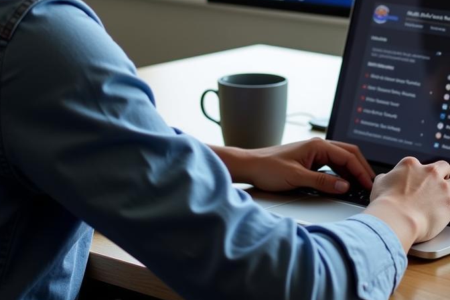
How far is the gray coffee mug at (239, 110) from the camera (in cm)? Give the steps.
Opposite edges: (200, 107), (287, 107)
True span: about 10.2 cm
Span in pixels = 287 - 200 = 87 px
Focal length: about 1570 px
Distance from the camera = focal length * true span / span in pixels = 1570 * 10.2 / 87 = 184.1 cm
